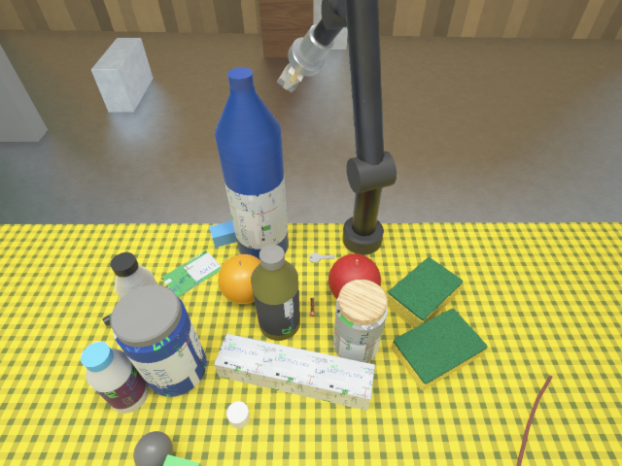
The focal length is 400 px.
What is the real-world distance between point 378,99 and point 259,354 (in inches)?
14.66

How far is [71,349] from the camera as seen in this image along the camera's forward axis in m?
0.573

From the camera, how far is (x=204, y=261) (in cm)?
68.1

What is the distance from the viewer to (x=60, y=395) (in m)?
0.529

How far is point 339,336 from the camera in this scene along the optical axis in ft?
1.708

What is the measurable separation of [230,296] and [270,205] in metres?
0.145

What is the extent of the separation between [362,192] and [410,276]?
0.483 ft

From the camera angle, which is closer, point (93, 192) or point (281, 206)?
point (281, 206)

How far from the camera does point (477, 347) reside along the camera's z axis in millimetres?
545

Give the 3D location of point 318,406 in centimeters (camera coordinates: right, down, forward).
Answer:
(0.9, 22.4, 51.8)

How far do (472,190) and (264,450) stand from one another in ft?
6.561

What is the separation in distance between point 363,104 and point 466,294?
0.335m

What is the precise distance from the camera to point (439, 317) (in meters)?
0.576

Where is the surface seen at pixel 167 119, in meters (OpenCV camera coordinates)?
(-0.957, -0.756, 2.683)

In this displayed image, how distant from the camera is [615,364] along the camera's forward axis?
0.555 m

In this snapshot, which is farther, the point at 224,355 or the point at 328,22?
the point at 328,22

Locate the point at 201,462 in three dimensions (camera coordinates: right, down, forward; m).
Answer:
(-0.129, 0.271, 0.475)

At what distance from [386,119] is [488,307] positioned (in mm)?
2240

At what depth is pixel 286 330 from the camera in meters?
0.564

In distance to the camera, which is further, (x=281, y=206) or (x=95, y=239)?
(x=95, y=239)

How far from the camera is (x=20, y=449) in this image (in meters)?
0.485

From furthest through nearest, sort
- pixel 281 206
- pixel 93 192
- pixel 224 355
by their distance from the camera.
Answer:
pixel 93 192
pixel 281 206
pixel 224 355

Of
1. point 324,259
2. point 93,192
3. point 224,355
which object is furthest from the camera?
point 93,192
